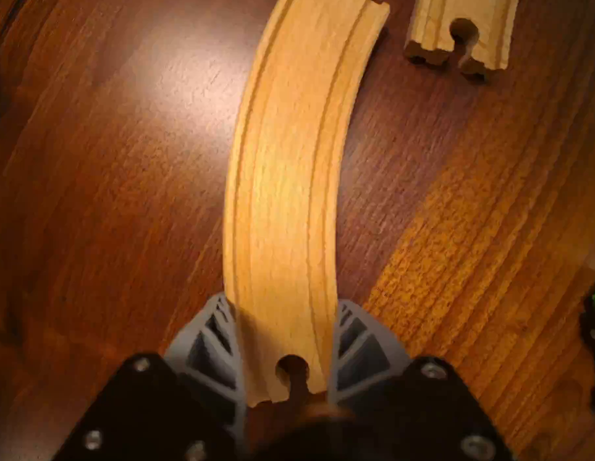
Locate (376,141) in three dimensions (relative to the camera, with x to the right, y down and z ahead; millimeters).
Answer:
(31, -35, 123)

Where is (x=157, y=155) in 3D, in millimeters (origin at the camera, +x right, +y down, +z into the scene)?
(-56, -30, 123)

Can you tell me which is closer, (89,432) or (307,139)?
(89,432)

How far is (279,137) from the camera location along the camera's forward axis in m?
0.113

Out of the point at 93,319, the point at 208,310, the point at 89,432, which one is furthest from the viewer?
the point at 93,319

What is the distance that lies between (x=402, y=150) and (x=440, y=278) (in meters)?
0.053

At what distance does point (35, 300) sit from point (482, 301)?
0.192 metres

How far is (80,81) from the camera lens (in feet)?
0.401

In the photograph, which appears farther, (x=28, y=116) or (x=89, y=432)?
(x=28, y=116)

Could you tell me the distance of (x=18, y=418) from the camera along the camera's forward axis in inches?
5.05

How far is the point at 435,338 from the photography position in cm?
12.6

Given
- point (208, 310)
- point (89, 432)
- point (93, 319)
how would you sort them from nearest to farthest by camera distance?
point (89, 432) → point (208, 310) → point (93, 319)

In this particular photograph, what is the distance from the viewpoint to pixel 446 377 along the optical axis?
7.4 centimetres

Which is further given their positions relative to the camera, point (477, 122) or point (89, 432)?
point (477, 122)

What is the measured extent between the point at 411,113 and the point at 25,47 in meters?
0.181

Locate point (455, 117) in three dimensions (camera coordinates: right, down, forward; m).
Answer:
(0.064, -0.045, 0.123)

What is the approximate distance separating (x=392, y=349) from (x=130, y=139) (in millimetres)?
123

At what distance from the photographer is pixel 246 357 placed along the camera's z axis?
0.388 feet

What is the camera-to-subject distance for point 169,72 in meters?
0.122

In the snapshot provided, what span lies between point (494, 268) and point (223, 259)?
0.351 feet

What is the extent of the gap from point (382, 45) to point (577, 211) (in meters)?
0.110

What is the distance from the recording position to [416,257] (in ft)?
0.408

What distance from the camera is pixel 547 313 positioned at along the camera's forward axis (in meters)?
0.125
